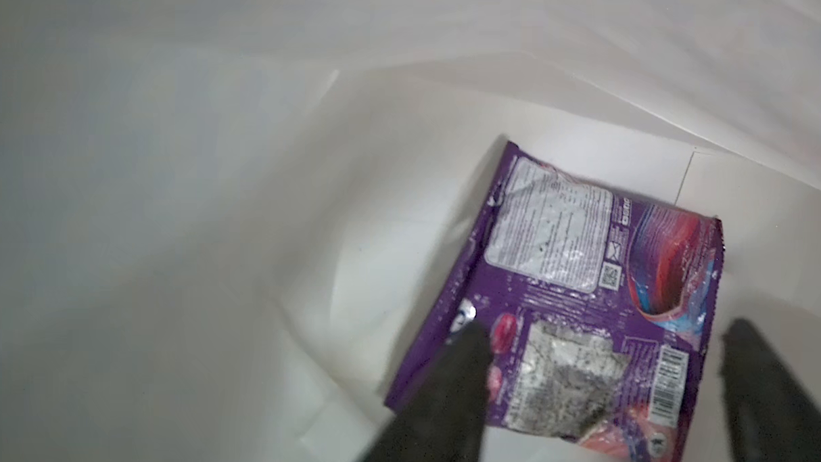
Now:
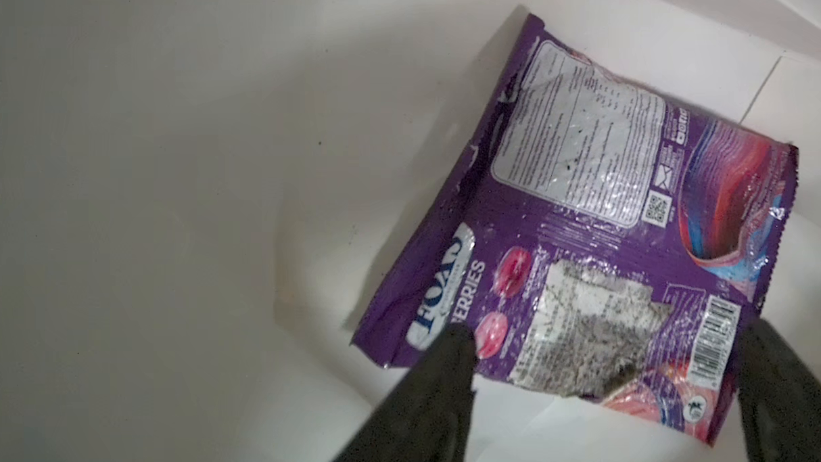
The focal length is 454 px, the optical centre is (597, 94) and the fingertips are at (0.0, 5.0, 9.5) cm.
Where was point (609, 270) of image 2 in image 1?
[577, 328]
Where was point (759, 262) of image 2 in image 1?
[701, 316]
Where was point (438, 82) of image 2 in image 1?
[443, 196]
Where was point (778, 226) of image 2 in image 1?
[713, 285]
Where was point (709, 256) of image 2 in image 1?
[656, 312]
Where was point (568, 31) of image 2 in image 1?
[536, 148]
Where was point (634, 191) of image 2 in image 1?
[592, 264]
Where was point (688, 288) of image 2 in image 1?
[642, 340]
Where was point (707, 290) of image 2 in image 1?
[658, 341]
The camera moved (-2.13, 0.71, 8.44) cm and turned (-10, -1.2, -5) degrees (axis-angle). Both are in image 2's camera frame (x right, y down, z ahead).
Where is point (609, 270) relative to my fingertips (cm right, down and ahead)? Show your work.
Match in image 1: (577, 328)
Lens distortion: small
With the camera's turn undone = (577, 328) rotated by (10, 1.2, 5) degrees = (572, 233)
Disparity in x = 572 - 609 = -37 px
Pixels from centre = 572 - 597 = -25 px
Depth = (focal length × move right - pixels from centre × move ahead) / disparity = (454 × (-2.13) - (-25) × 8.44) / (-37) = (-967.02 - (-211)) / (-37) = -756.02 / (-37) = 20.4 cm
Right of the camera ≈ 0.5 cm
Down from the camera ≈ 7.5 cm
Offset = (right, down, depth) - fingertips = (0.5, 7.5, 20.4) - (0.0, 5.0, 9.5) = (0.5, 2.5, 10.9) cm
Would closing now pinch that exact spot? no
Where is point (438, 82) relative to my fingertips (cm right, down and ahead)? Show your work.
Match in image 1: (443, 196)
Lens distortion: small, but non-square pixels can throw off triangulation
Depth ≈ 21.3 cm
Right of the camera = (x - centre x) × depth / focal length = (438 - 597) × 21.3 / 454 = -7.5 cm
Down from the camera = (y - centre y) × depth / focal length = (82 - 94) × 21.3 / 454 = -0.6 cm
Offset = (right, down, depth) - fingertips = (-7.5, -0.6, 21.3) - (0.0, 5.0, 9.5) = (-7.5, -5.6, 11.8) cm
Would closing now pinch that exact spot? no
